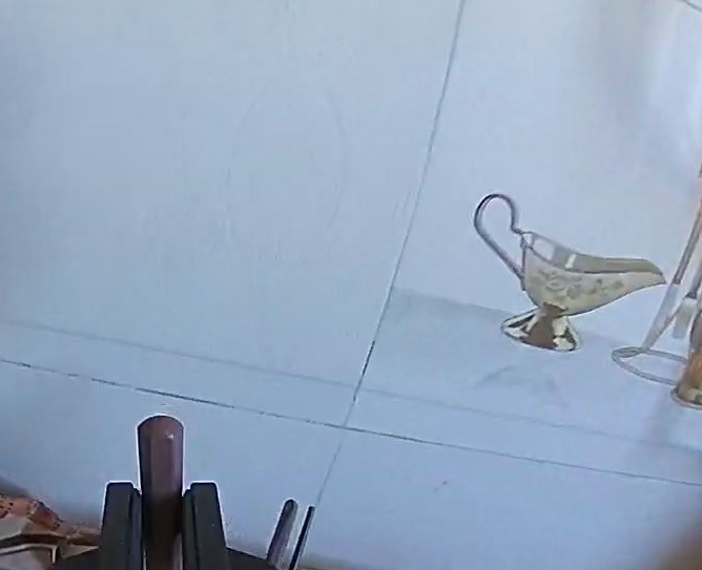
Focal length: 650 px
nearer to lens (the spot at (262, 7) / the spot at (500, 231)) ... spot at (262, 7)
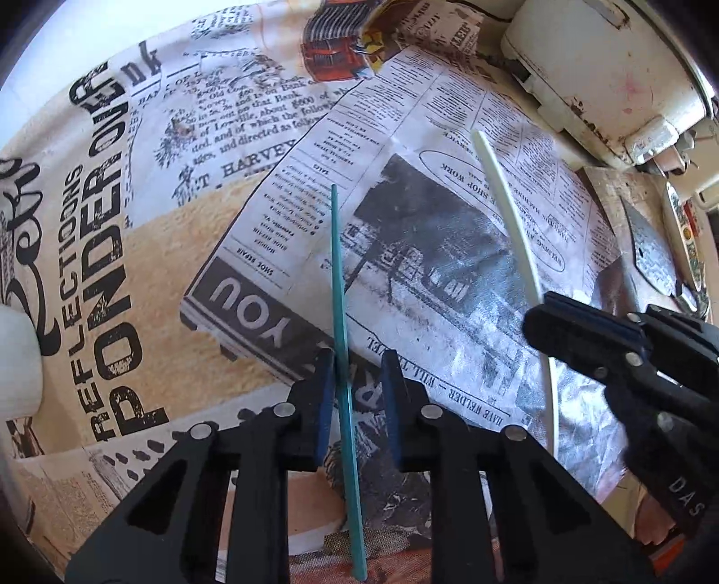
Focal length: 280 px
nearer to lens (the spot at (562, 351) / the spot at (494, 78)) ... spot at (562, 351)
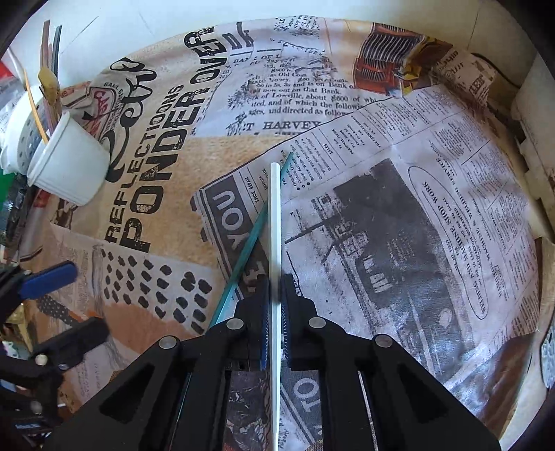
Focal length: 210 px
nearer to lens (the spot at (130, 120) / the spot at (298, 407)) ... spot at (298, 407)
